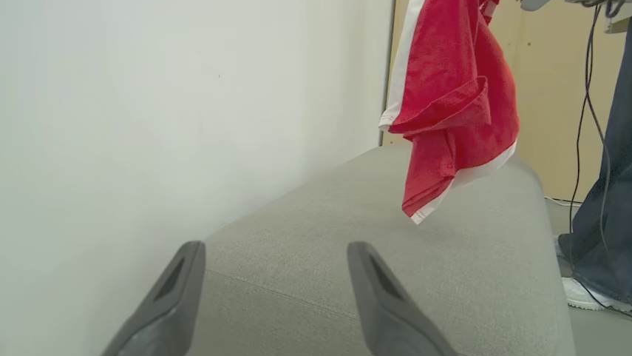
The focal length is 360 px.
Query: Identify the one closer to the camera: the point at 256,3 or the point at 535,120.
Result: point at 256,3
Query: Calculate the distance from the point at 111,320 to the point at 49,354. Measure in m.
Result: 0.127
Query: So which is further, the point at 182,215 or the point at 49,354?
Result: point at 182,215
